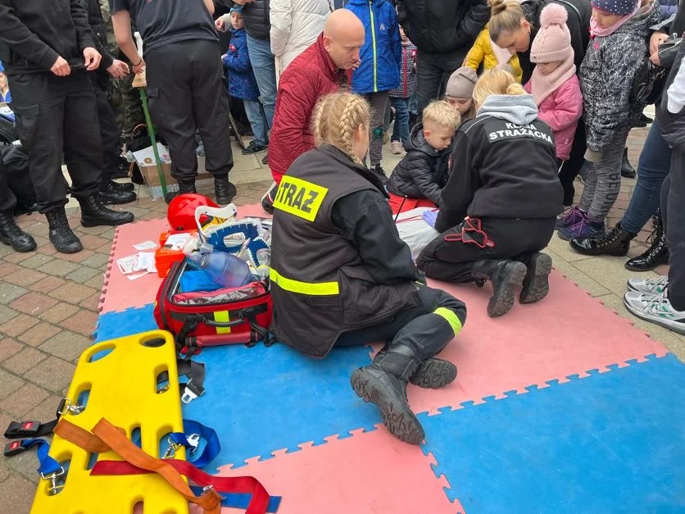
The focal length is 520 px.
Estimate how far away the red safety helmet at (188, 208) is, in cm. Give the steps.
Edge pixels: (167, 207), (218, 207)
True size ~ 38.2 cm
Size in pixels = 218 - 167 = 51 px
Distance from the camera = focal length * true size / size in pixels = 520 * 38.2 / 51 = 389.5 cm
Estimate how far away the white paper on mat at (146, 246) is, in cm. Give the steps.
Edge pixels: (134, 249), (157, 243)
True size ~ 18.1 cm
Size in pixels = sqrt((157 - 134)**2 + (249 - 243)**2) = 24 px
Distance from the camera = focal length * true size / size in pixels = 520 * 18.1 / 24 = 392.2 cm
